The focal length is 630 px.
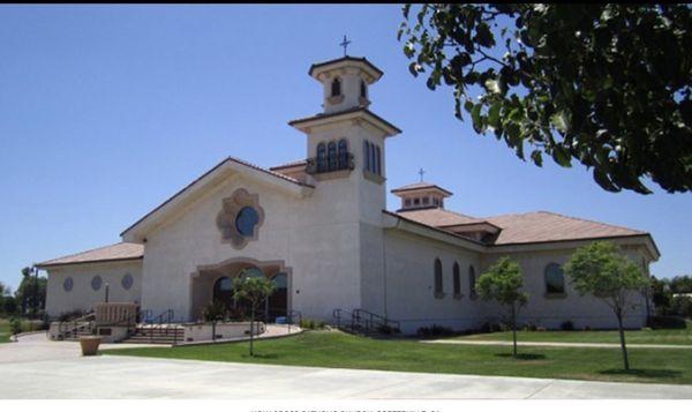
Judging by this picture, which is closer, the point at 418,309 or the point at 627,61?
the point at 627,61

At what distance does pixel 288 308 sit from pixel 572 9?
2905cm

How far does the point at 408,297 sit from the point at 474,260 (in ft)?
34.5

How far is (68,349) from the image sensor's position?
2433 centimetres

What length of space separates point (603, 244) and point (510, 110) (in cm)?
1500

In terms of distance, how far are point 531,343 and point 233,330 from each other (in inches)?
495

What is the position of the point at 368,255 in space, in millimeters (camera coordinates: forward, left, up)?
(30656, -1101, -2428)

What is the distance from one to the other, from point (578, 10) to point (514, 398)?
26.7 ft

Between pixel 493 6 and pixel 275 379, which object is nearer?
pixel 493 6

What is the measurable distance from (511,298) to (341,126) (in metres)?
14.1

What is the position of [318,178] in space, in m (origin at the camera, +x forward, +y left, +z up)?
(31.95, 1.38, 1.41)

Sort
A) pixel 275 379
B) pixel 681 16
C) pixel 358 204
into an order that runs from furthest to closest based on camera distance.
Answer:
1. pixel 358 204
2. pixel 275 379
3. pixel 681 16

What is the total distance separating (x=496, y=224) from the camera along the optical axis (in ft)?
152

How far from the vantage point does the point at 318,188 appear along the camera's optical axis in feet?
105

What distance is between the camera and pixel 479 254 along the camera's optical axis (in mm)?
43438

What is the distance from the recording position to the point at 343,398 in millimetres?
10578

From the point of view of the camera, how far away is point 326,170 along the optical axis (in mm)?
31953

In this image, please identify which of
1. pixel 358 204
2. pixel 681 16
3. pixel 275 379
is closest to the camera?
pixel 681 16

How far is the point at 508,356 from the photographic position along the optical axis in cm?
2005

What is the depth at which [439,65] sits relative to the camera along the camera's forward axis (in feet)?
17.9

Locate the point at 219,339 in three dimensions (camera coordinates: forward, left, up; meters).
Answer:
(26.14, 5.27, -5.58)

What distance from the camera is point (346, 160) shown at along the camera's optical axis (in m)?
31.3

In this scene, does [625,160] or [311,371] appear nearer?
[625,160]
